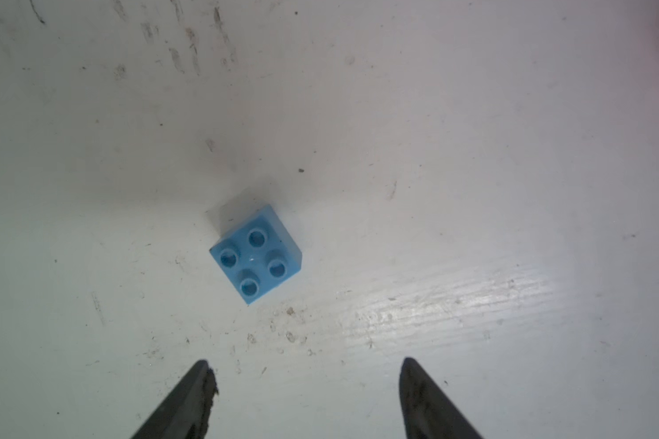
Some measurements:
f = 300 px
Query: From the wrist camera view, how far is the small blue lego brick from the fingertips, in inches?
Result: Roughly 2.2 in
